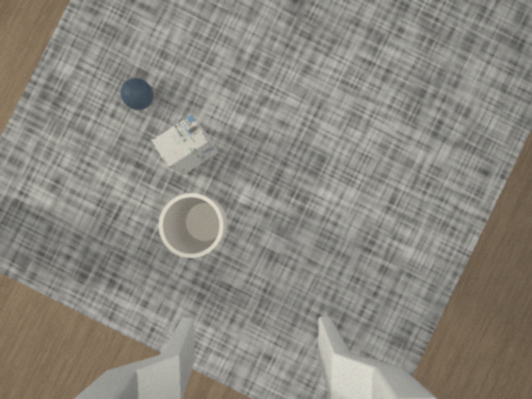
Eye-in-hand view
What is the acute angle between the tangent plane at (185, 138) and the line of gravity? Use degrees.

90

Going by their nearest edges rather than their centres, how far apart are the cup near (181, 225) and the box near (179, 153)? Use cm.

3.4

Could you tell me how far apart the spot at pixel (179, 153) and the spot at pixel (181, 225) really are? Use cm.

10.3

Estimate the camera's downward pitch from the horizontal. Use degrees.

89

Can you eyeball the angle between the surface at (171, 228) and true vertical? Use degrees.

2

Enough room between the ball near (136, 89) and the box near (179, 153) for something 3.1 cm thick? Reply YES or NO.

YES

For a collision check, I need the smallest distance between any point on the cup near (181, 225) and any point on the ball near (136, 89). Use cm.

13.2

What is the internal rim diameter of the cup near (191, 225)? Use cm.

6.0

